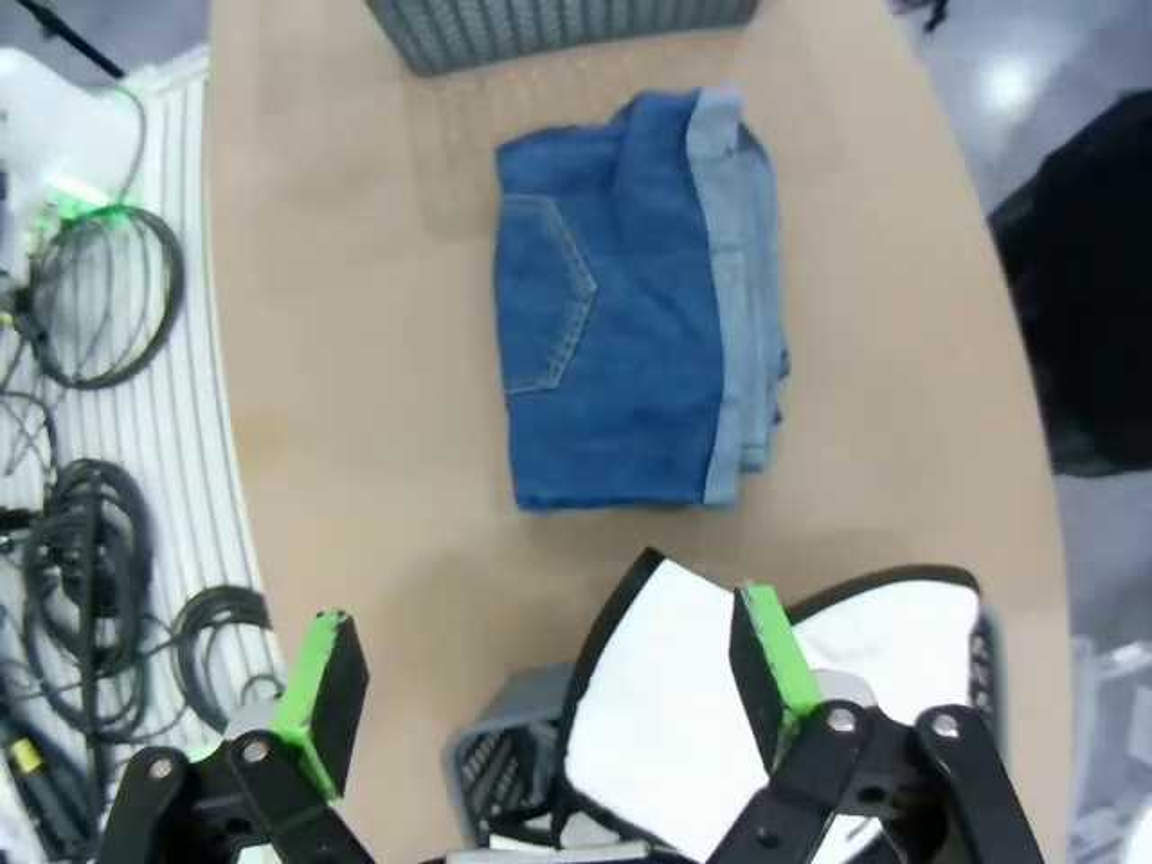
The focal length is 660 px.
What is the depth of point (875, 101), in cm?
42.8
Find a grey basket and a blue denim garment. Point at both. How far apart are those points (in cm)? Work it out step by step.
Grey basket: at (441, 36), depth ~ 39.7 cm
Blue denim garment: at (605, 292), depth ~ 40.1 cm
Gap in the image plane ~ 22.6 cm
Depth gap = 40.1 - 39.7 = 0.4 cm
Straight-line distance = sqrt(gap in the image plane**2 + depth gap**2) = sqrt(22.6**2 + 0.4**2) = 22.6 cm
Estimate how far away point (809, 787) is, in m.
0.078
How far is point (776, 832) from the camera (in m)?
0.072
